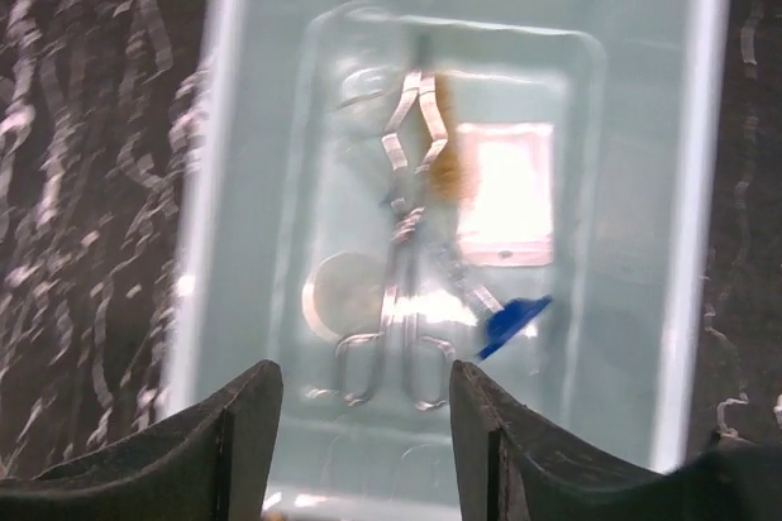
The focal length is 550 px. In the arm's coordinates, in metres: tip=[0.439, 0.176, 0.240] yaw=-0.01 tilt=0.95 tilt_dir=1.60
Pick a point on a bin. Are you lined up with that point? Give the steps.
Bin: at (688, 252)
Going straight down, the gripper lands at: (393, 359)
Gap right in the picture: about 0.128 m
Gap up in the picture: about 0.045 m
Picture right, in the arm's axes = (cos(yaw), sin(yaw)) = (cos(-0.01), sin(-0.01)) = (1.000, -0.010)
Picture up, in the arm's axes = (-sin(yaw), cos(yaw)) = (0.010, 1.000)
Move = gap right * picture right + gap up * picture up = 0.128 * (1.000, -0.010) + 0.045 * (0.010, 1.000) = (0.128, 0.044) m
New position = tip + move = (0.439, 0.176) + (0.128, 0.044) = (0.567, 0.220) m
Length of the move = sqrt(0.128^2 + 0.044^2) = 0.135 m
Lined up (within 0.02 m)? 0.135 >= 0.02, so no
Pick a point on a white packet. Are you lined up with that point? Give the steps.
White packet: at (504, 195)
Going straight down, the gripper lands at: (393, 359)
Gap right in the picture: about 0.074 m
Gap up in the picture: about 0.108 m
Picture right, in the arm's axes = (cos(yaw), sin(yaw)) = (cos(-0.01), sin(-0.01)) = (1.000, -0.010)
Picture up, in the arm's axes = (-sin(yaw), cos(yaw)) = (0.010, 1.000)
Move = gap right * picture right + gap up * picture up = 0.074 * (1.000, -0.010) + 0.108 * (0.010, 1.000) = (0.075, 0.107) m
New position = tip + move = (0.439, 0.176) + (0.075, 0.107) = (0.514, 0.283) m
Length of the move = sqrt(0.075^2 + 0.107^2) = 0.131 m
Lined up (within 0.02 m)? 0.131 >= 0.02, so no
